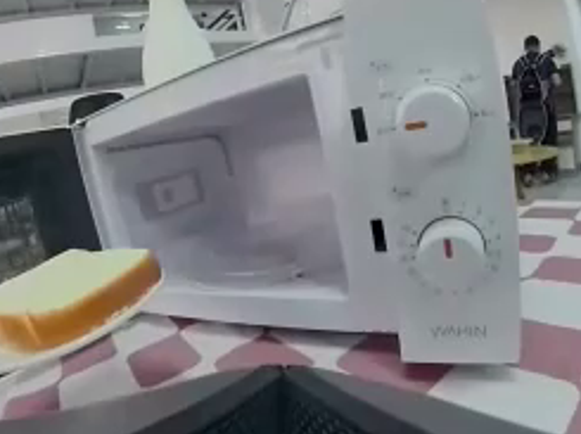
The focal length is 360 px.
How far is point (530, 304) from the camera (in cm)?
27.9
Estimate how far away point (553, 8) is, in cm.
345.3
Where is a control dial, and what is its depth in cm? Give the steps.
Position in the image: (435, 119)
Edges: (394, 123), (470, 123)
Size in the image = 470 − 394 = 76 px
Actual size ≈ 3.9 cm
Distance from the camera = focal length × actual size / size in the image = 360 × 3.9 / 76 = 18.5 cm
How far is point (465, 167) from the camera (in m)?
0.184
